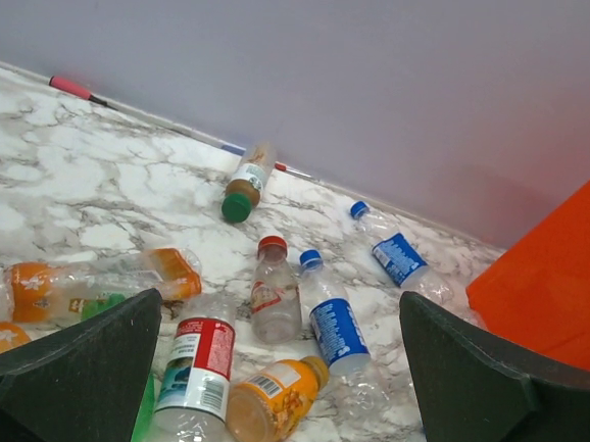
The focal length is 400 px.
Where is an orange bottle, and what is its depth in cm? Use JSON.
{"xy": [268, 403], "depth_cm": 35.7}
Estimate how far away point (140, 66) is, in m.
0.604
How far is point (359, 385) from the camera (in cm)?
47.1
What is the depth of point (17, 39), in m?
0.564
